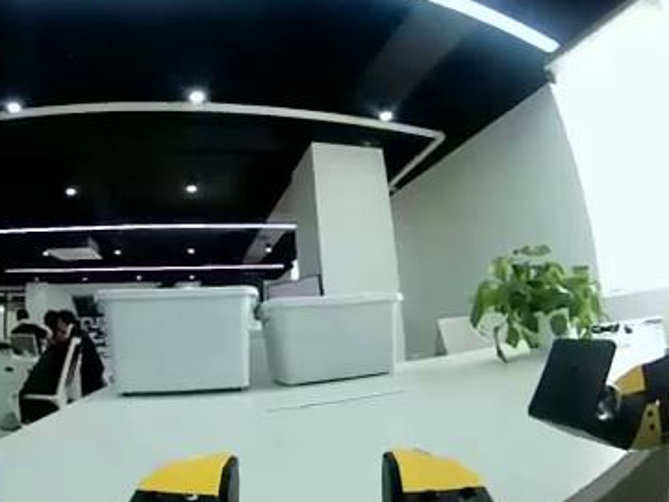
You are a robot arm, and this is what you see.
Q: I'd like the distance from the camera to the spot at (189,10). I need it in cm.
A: around 207 cm
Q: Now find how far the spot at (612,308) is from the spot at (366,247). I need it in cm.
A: around 215 cm
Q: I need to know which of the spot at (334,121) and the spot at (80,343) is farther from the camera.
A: the spot at (334,121)
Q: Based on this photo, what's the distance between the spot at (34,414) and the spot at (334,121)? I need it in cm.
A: around 324 cm
